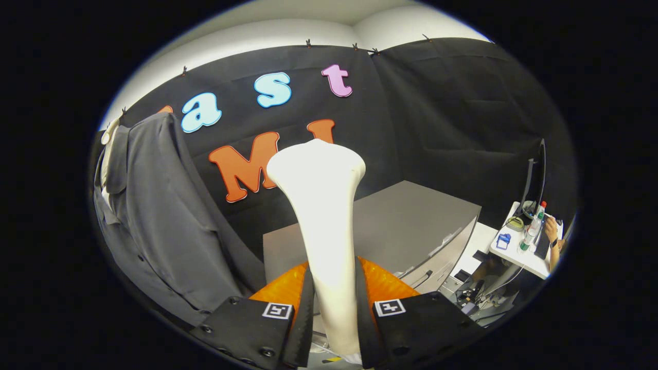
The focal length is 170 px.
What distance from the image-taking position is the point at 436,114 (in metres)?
0.88

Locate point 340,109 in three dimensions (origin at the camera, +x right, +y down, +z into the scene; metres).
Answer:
(0.077, -0.593, 1.043)

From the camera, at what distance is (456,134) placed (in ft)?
2.68

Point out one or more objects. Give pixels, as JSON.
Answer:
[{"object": "bottle", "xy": [535, 226]}]

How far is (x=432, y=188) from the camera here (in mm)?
1122

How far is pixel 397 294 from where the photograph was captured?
2.90 inches

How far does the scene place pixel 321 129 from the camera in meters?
1.02

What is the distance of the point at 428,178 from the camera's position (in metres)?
1.14

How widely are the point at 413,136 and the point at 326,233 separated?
50.15 inches

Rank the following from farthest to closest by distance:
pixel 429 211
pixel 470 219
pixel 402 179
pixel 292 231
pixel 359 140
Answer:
pixel 402 179
pixel 359 140
pixel 292 231
pixel 429 211
pixel 470 219

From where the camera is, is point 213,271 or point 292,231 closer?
point 213,271

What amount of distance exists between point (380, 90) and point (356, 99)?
274 millimetres

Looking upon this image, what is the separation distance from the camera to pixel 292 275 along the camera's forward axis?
107 mm

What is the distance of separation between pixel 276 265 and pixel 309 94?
3.481 feet

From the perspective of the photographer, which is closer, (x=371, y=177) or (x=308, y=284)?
(x=308, y=284)

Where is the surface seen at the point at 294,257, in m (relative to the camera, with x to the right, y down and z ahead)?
(-0.084, 0.194, 0.357)

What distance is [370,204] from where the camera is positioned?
53.3 cm

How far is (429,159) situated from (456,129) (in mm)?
348
